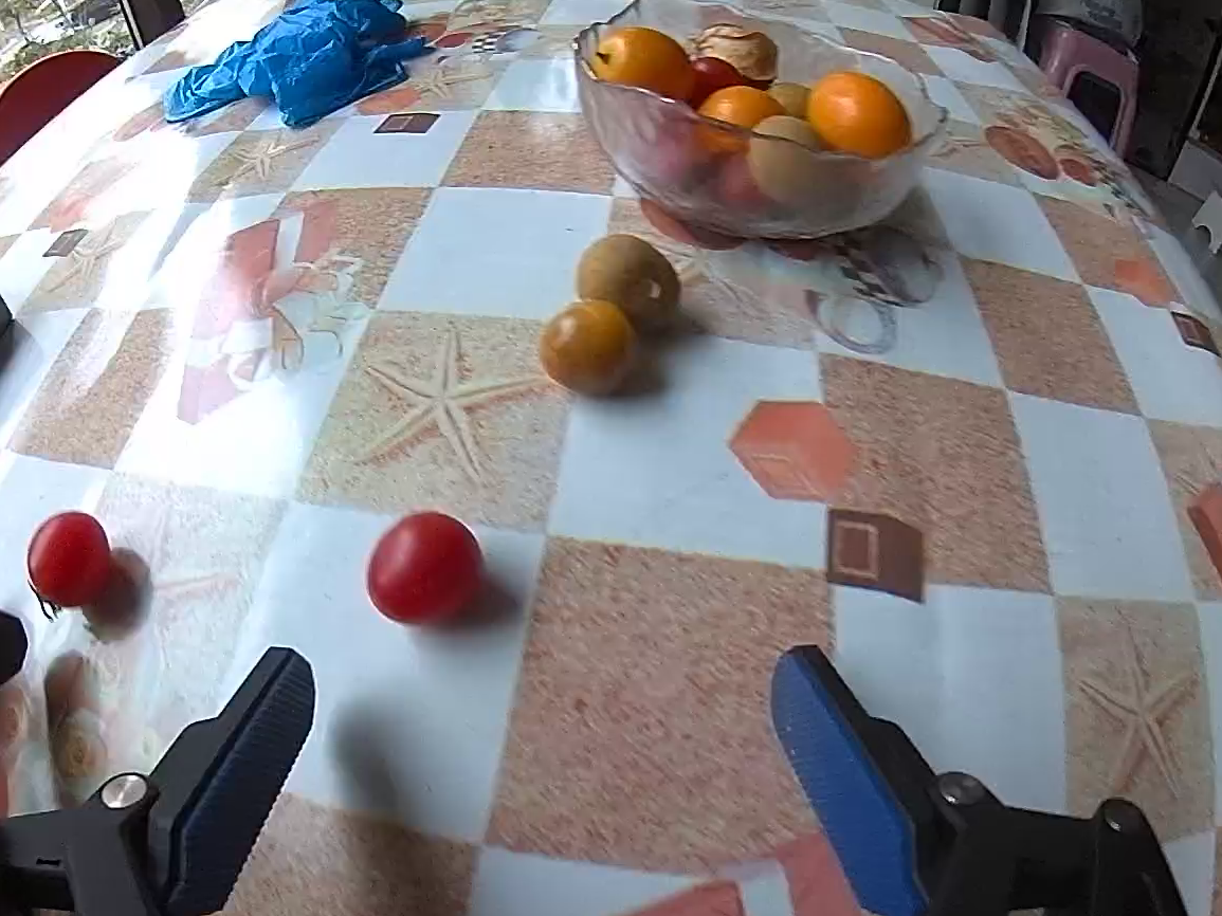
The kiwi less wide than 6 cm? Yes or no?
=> Yes.
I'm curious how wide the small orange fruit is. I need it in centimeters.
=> 2.3 cm.
